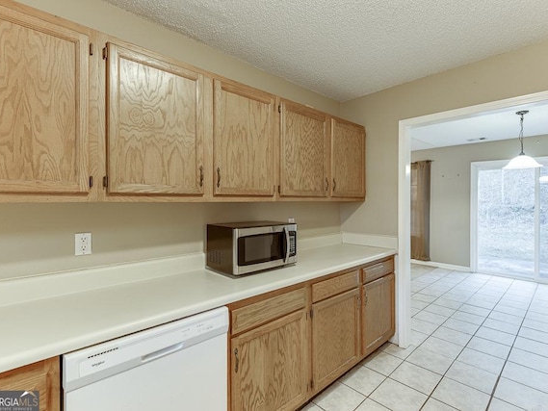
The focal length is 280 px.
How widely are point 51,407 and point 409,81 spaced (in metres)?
3.22

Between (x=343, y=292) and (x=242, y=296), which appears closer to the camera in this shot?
(x=242, y=296)

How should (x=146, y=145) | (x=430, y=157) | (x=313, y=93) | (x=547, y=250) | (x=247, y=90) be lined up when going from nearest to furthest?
(x=146, y=145)
(x=247, y=90)
(x=313, y=93)
(x=547, y=250)
(x=430, y=157)

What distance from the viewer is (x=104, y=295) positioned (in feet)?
4.94

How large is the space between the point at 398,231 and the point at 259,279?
1.61 m

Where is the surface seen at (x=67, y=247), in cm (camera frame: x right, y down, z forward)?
(-110, 23, 158)

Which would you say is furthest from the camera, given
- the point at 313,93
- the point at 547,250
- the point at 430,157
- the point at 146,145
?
the point at 430,157

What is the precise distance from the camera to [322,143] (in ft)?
8.20

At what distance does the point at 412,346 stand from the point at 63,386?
9.05 feet

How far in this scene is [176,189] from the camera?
164 centimetres

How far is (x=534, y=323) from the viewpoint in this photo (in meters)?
3.10

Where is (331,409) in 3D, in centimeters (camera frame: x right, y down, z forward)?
(39, 138, 190)

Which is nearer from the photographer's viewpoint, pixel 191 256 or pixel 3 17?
pixel 3 17

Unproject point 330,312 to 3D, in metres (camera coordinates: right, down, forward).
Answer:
(0.42, 0.78, 2.05)

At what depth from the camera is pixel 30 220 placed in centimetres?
148

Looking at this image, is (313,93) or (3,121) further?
(313,93)

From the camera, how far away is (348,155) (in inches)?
109

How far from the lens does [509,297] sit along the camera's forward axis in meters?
3.96

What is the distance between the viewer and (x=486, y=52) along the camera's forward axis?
6.81ft

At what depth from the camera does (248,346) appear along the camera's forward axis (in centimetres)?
157

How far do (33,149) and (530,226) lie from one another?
6.58 m

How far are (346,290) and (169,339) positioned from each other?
1.36 metres

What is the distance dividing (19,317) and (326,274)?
1632mm
